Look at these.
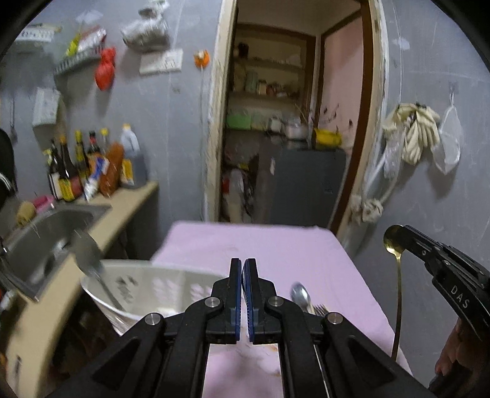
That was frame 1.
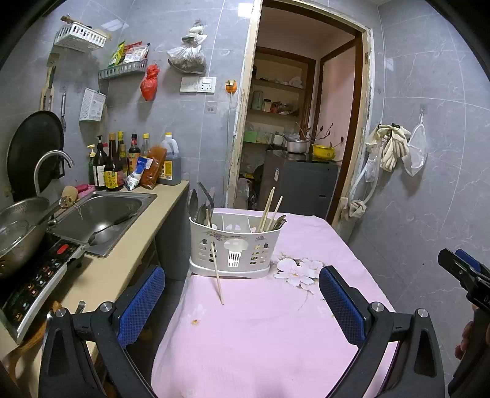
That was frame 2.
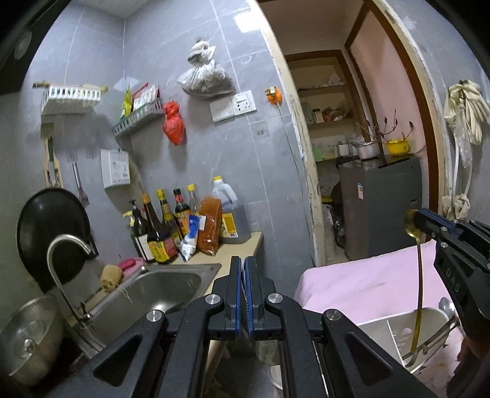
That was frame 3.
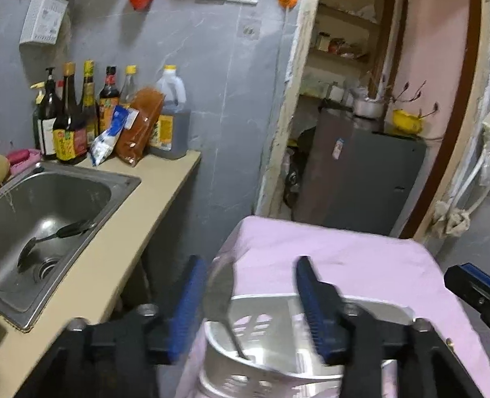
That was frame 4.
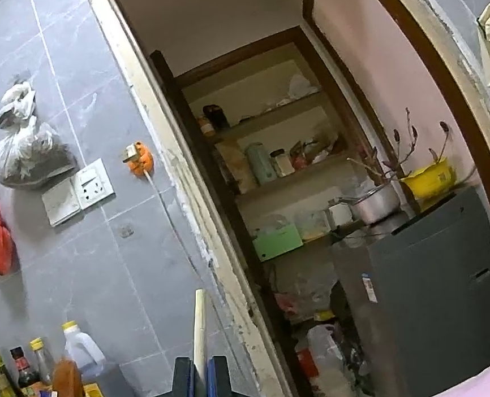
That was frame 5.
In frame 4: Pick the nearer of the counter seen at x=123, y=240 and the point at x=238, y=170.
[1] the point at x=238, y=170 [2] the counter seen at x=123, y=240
[2]
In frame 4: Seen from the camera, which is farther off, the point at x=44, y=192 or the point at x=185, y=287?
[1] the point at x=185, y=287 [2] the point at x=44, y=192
[2]
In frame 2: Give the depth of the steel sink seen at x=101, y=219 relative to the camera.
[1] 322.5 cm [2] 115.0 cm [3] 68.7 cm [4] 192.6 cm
[3]
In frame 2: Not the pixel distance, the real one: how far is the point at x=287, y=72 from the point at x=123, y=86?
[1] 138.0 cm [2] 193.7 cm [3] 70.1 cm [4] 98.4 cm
[2]
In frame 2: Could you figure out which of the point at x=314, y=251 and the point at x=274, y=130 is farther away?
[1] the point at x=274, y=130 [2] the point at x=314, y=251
[1]
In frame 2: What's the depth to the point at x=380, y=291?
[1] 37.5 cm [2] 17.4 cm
[1]
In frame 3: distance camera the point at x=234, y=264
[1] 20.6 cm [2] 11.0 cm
[2]
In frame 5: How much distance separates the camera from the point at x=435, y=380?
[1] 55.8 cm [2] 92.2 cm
[2]
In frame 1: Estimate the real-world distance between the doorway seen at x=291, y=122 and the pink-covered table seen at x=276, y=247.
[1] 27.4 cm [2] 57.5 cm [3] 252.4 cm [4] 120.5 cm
[4]
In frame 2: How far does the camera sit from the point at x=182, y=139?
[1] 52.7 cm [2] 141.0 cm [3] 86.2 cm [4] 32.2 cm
[3]
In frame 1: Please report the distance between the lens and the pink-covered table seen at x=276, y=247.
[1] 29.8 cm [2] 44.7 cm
[2]
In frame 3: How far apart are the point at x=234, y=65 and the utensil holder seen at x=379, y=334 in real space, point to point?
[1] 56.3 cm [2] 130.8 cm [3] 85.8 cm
[3]
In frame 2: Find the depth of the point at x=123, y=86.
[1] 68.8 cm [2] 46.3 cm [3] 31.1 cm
[1]
